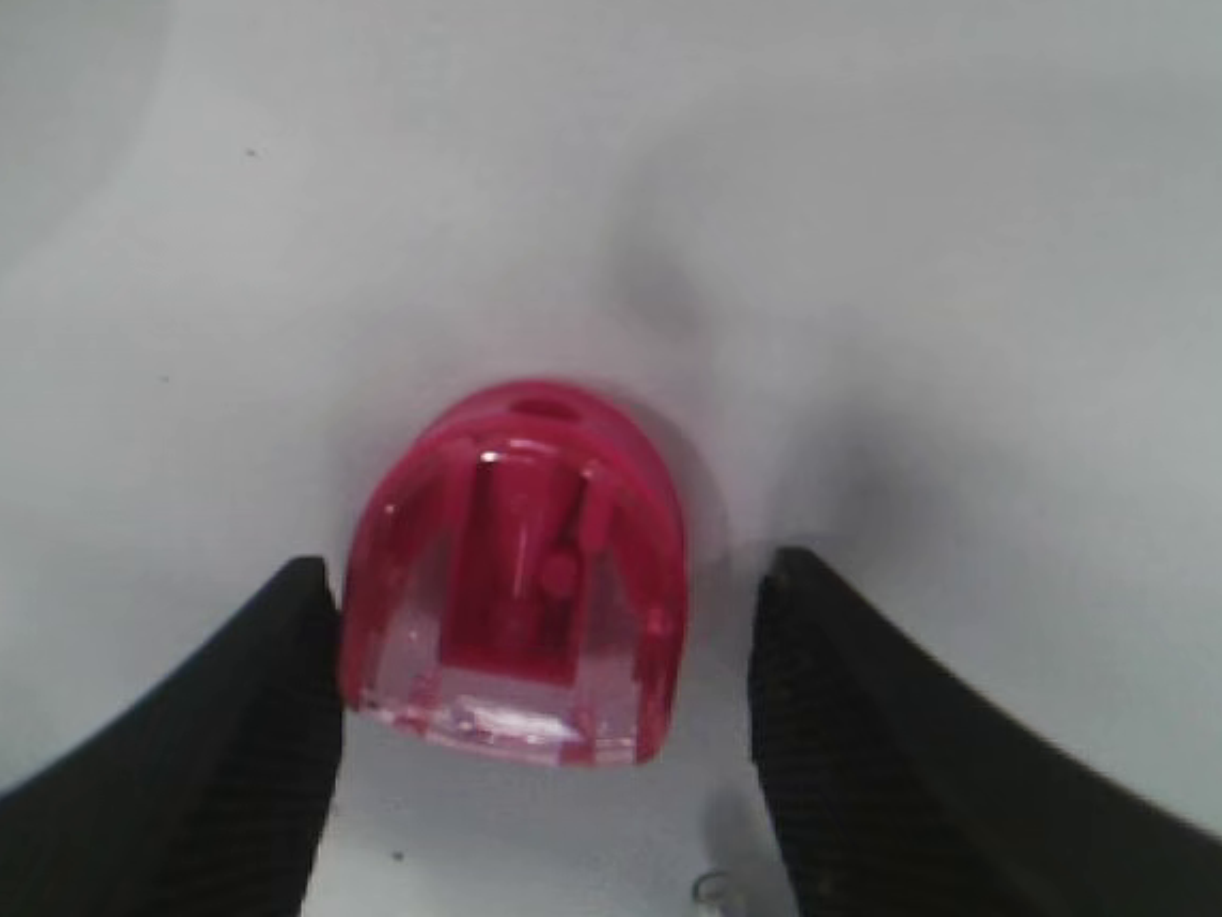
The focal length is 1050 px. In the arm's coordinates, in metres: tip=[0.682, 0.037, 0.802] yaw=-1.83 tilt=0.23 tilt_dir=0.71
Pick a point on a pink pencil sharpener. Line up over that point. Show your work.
Pink pencil sharpener: pixel (509, 571)
Spot straight below the gripper: (538, 582)
Gap right in the image ≈ -0.002 m
Gap up in the image ≈ 0.006 m
Image right, in the arm's axes = (cos(yaw), sin(yaw)) = (cos(-1.83), sin(-1.83)) = (-0.256, -0.967)
Image up, in the arm's axes = (-sin(yaw), cos(yaw)) = (0.967, -0.256)
Move = gap right × image right + gap up × image up = -0.002 × (-0.256, -0.967) + 0.006 × (0.967, -0.256) = (0.006, 0.000) m
Target = tip + move = (0.682, 0.037) + (0.006, 0.000) = (0.688, 0.037) m
Length of the move = √(0.006² + 0.000²) = 0.006 m
Lined up already (within 0.02 m)? 0.006 < 0.02, so yes
